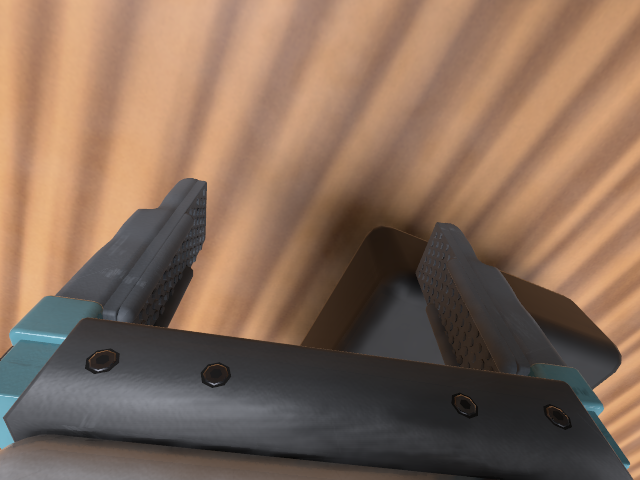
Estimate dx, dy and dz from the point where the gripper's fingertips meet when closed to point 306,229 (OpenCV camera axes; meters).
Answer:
(-0.009, -0.003, 0.093)

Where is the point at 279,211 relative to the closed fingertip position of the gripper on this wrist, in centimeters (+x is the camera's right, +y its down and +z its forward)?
(-2.7, -1.5, 8.4)

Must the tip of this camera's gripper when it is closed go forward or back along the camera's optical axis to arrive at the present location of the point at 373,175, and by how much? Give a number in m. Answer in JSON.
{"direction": "forward", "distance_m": 0.074}

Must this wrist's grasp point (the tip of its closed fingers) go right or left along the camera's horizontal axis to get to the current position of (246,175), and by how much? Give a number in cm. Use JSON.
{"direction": "left", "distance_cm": 4.6}

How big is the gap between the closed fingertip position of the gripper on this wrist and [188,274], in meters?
0.056

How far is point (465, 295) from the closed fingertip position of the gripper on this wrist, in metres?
0.065

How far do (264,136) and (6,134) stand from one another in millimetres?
146

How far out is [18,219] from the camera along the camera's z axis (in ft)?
0.760

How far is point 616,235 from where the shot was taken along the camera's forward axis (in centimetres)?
26.2

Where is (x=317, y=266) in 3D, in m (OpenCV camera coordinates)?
(-0.002, 0.019, 0.263)

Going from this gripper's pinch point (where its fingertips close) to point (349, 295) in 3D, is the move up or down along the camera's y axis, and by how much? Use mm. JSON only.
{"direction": "down", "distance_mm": 35}

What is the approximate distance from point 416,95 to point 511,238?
0.129m

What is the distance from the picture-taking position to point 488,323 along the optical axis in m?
0.101

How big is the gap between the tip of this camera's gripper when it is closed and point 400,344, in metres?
0.075

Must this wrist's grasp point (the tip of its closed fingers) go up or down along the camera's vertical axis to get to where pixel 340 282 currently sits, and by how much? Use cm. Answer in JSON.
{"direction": "down", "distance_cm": 3.0}

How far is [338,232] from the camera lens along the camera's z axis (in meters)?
0.249

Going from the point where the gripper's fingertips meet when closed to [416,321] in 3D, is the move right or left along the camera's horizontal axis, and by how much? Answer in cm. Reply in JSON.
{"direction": "right", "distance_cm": 4.7}

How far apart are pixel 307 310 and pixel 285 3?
20.4 centimetres

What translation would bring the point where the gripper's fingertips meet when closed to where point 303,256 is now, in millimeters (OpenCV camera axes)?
(-12, 16, 104)

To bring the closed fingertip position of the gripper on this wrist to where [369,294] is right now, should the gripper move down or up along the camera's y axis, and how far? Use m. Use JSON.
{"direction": "down", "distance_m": 0.031}
